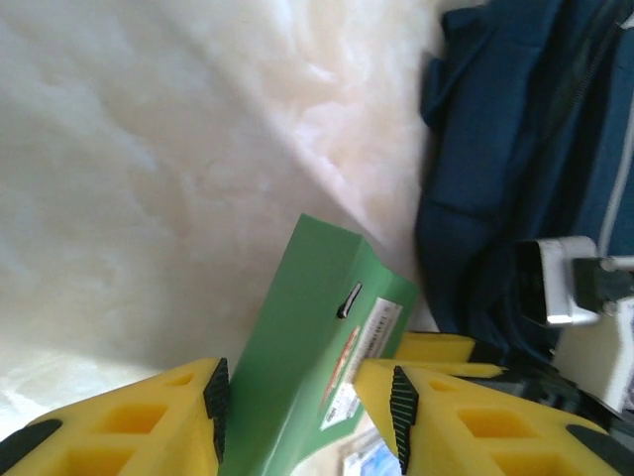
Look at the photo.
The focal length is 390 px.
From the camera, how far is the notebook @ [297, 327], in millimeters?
Around 90 millimeters.
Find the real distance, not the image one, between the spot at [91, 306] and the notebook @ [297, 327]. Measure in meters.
It's about 0.07 meters.
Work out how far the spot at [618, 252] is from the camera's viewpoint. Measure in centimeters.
The spot at [618, 252] sits about 29 centimeters away.
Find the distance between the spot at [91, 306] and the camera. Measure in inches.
Around 5 inches.
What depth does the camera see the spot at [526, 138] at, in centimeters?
21 centimeters, roughly.
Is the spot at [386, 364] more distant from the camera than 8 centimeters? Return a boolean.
True
